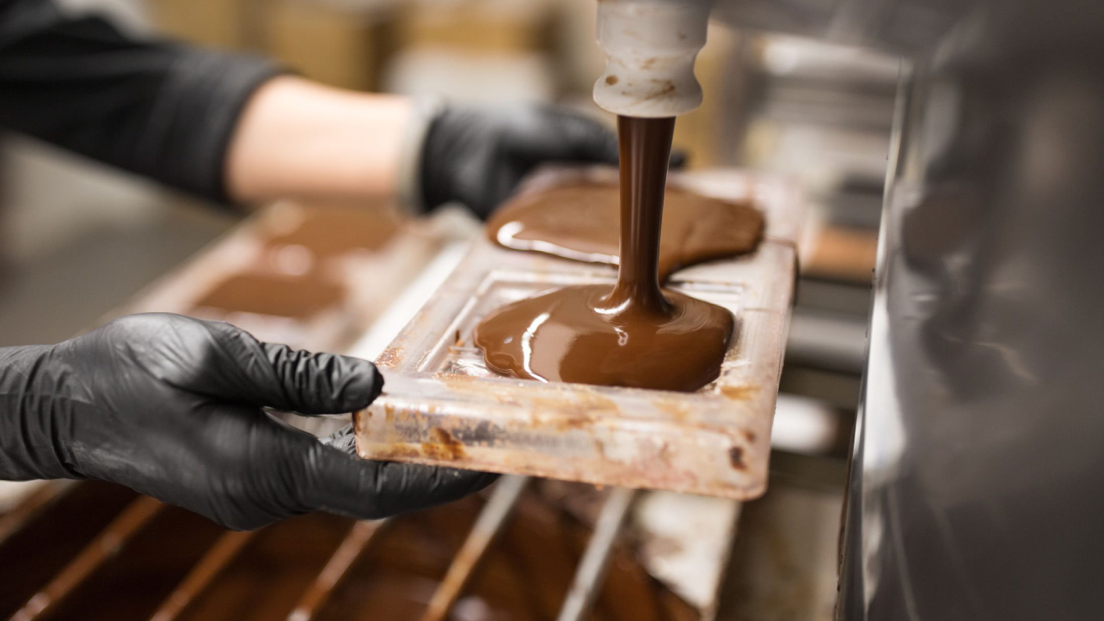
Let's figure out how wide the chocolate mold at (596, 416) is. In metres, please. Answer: 0.150 metres
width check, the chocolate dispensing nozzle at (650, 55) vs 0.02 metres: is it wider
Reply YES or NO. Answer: YES
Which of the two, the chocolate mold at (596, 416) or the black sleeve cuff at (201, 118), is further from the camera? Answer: the black sleeve cuff
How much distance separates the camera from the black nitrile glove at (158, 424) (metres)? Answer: 0.439 metres
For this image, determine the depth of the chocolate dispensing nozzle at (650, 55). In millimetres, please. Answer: 419 millimetres
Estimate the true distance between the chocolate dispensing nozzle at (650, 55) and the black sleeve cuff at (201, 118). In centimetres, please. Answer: 41.3 centimetres
